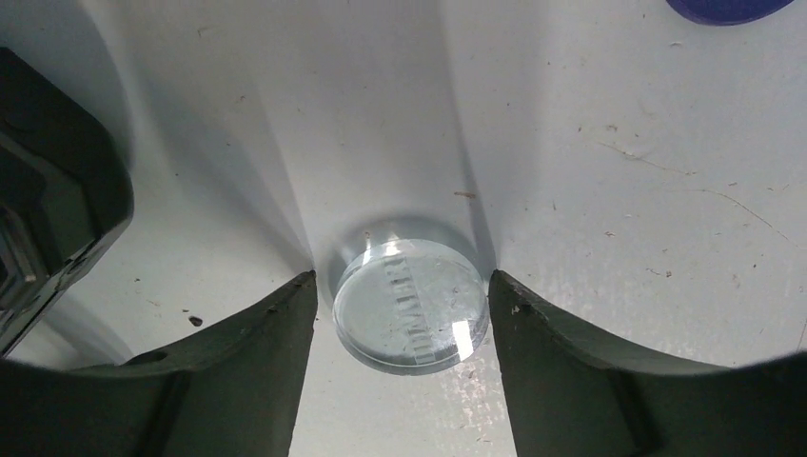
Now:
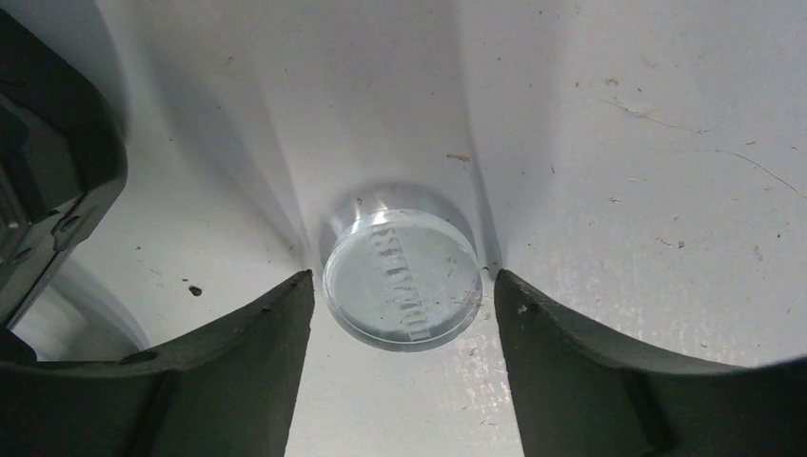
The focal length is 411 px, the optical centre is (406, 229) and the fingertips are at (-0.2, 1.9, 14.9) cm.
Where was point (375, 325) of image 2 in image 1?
[381, 350]
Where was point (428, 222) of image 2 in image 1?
[439, 252]
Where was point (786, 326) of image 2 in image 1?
[759, 345]
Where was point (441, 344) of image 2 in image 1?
[444, 367]
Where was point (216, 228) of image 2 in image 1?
[221, 259]
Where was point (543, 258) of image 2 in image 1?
[542, 287]
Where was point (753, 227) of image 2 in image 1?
[732, 258]
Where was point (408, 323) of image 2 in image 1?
[414, 348]
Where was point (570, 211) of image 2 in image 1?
[569, 244]
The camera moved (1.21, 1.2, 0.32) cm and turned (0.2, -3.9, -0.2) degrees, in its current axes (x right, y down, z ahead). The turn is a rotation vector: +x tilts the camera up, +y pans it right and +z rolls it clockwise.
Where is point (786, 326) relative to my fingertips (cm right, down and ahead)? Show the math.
Match in image 1: (759, 345)
Lens distortion: small
With the camera's turn undone = (759, 345) rotated by (-0.2, 3.9, 0.2) degrees = (811, 355)
Disparity in y = 355 - 326 = 29 px
Pixels from centre = 355 - 229 = 126 px
Depth = (focal length × move down - pixels from centre × move ahead) / disparity = (411 × 1.2 - 126 × 0.32) / 29 = (493.2 - 40.32) / 29 = 452.88 / 29 = 15.6 cm
Right of the camera ≈ 14.6 cm
Down from the camera ≈ 3.7 cm
Offset = (right, down, depth) - fingertips = (14.6, 3.7, 15.6) - (-0.2, 1.9, 14.9) = (14.8, 1.8, 0.7) cm
Between the fingers? no
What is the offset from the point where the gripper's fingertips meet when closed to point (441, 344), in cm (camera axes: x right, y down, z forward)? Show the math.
Match in image 1: (444, 367)
Lens distortion: small
With the camera's turn undone = (444, 367) rotated by (-0.2, 3.9, 0.2) degrees = (472, 370)
Disparity in x = 472 - 441 = 31 px
Pixels from centre = 472 - 406 = 66 px
Depth = (focal length × move right - pixels from centre × move ahead) / disparity = (411 × 1.21 - 66 × 0.32) / 31 = (497.31 - 21.12) / 31 = 476.19 / 31 = 15.4 cm
Right of the camera = (x - centre x) × depth / focal length = (441 - 406) × 15.4 / 411 = 1.3 cm
Down from the camera = (y - centre y) × depth / focal length = (344 - 229) × 15.4 / 411 = 4.3 cm
Offset = (right, down, depth) - fingertips = (1.3, 4.3, 15.4) - (-0.2, 1.9, 14.9) = (1.5, 2.4, 0.5) cm
Between the fingers? no
